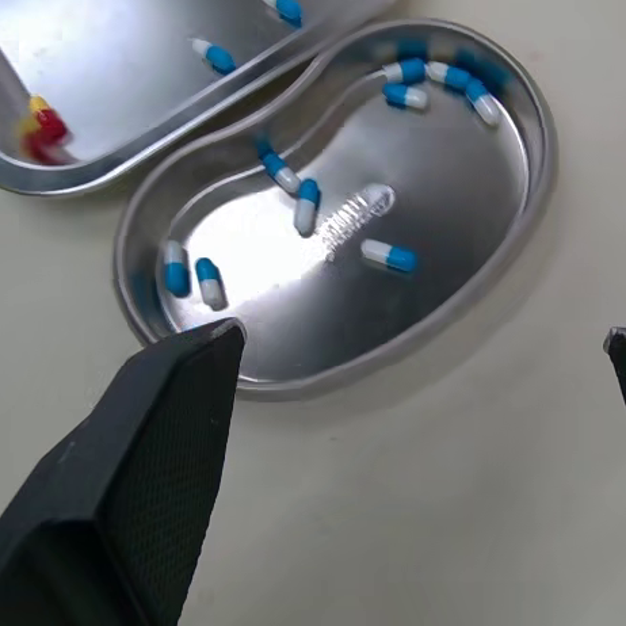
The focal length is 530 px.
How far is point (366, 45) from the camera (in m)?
0.216
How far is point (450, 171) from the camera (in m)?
0.220
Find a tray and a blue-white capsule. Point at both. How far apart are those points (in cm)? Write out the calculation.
Tray: at (325, 315), depth ≈ 20.4 cm
Blue-white capsule: at (397, 259), depth ≈ 20.3 cm
Offset in the image plane ≈ 3.5 cm
Depth offset = 20.4 - 20.3 = 0.1 cm
Distance = √(offset in the image plane² + depth offset²) = √(3.5² + 0.1²) = 3.5 cm
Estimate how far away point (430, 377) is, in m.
0.197
